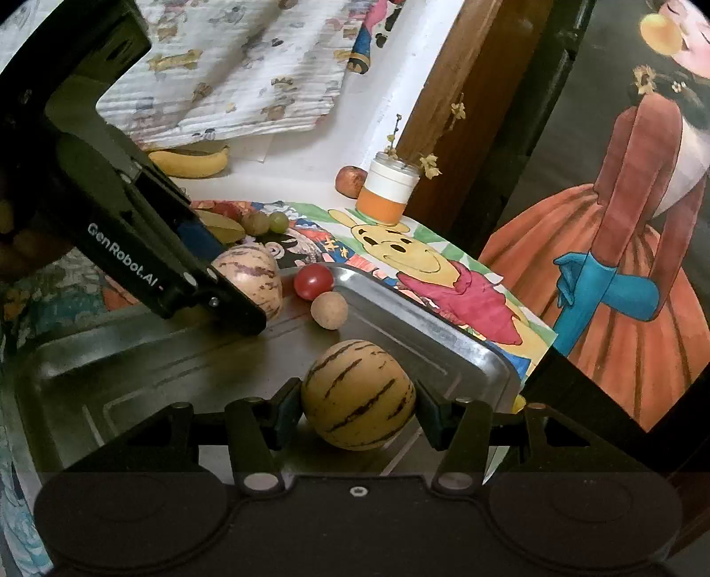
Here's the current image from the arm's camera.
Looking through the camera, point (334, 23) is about 37.6cm away.
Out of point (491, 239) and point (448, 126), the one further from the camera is point (491, 239).
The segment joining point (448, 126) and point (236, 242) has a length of 45.3cm.
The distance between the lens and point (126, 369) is 14.2cm.
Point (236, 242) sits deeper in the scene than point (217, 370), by 12.7cm.
